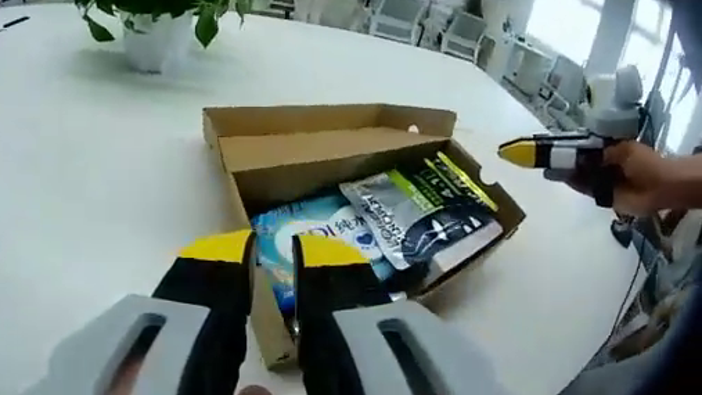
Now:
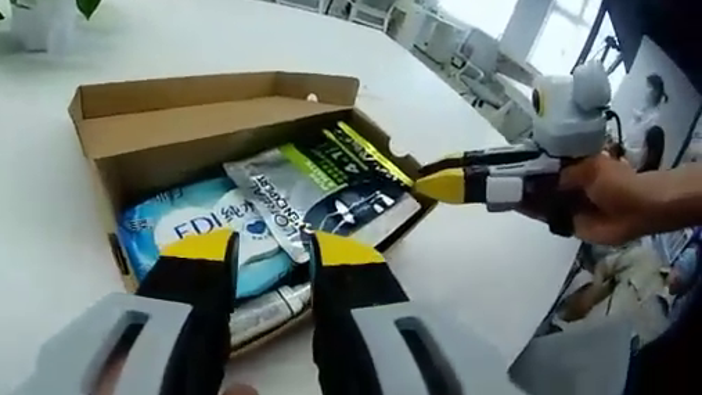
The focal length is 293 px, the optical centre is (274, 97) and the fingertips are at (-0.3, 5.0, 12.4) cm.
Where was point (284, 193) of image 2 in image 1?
[390, 211]
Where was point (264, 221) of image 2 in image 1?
[372, 234]
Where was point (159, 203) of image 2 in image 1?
[280, 214]
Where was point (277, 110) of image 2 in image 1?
[384, 139]
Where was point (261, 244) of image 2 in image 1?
[368, 253]
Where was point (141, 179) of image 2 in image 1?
[266, 193]
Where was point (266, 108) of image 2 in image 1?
[373, 137]
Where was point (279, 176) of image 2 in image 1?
[386, 197]
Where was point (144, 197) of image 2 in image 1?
[267, 208]
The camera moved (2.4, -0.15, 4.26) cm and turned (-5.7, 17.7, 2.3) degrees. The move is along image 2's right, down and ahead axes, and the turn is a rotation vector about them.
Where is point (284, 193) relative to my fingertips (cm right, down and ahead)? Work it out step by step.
In image 1: (390, 211)
Lens distortion: too large to triangulate
Depth ≈ 24.3 cm
Right of the camera ≈ 0.9 cm
Down from the camera ≈ 8.3 cm
From the fingertips = (right, down, depth) - fingertips = (0.9, 8.3, 24.3) - (-0.3, 5.0, 12.4) = (1.2, 3.3, 11.9) cm
Between the fingers? no
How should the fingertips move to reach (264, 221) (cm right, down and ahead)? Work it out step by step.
In image 1: (372, 234)
Lens distortion: too large to triangulate
Depth ≈ 21.8 cm
Right of the camera ≈ -0.8 cm
Down from the camera ≈ 9.8 cm
From the fingertips = (right, down, depth) - fingertips = (-0.8, 9.8, 21.8) - (-0.3, 5.0, 12.4) = (-0.5, 4.8, 9.4) cm
Between the fingers? no
